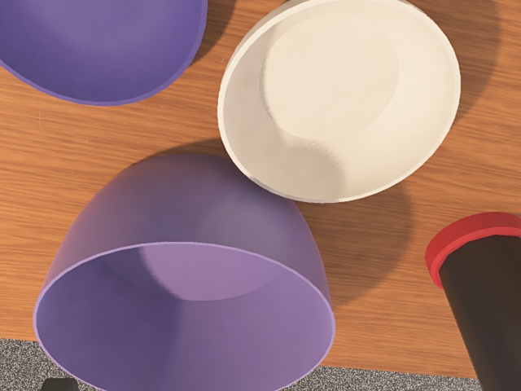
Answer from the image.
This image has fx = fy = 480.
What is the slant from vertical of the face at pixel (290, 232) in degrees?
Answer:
3°
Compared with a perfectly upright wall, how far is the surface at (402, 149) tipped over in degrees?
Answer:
24°
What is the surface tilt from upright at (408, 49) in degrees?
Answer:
51°
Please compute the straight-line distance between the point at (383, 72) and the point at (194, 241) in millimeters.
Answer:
154 millimetres
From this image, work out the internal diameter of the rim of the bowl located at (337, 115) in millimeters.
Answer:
130 millimetres
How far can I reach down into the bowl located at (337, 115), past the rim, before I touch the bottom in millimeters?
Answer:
37 millimetres
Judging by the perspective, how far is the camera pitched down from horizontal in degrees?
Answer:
48°
